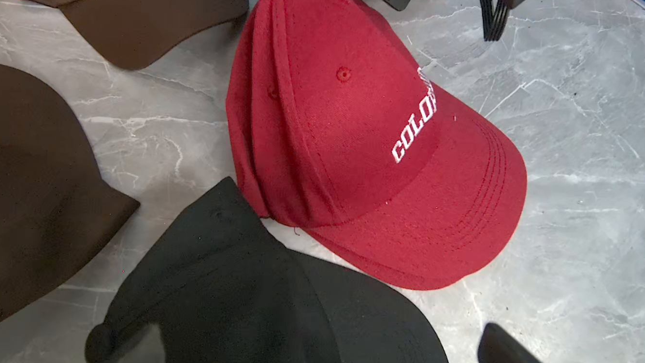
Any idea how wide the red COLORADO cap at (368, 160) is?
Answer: Approx. 13.7 cm
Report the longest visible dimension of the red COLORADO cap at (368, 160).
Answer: Approx. 22.4 cm
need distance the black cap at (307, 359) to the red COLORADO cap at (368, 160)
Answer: Approx. 11.0 cm
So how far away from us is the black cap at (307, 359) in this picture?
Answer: Approx. 17.1 cm
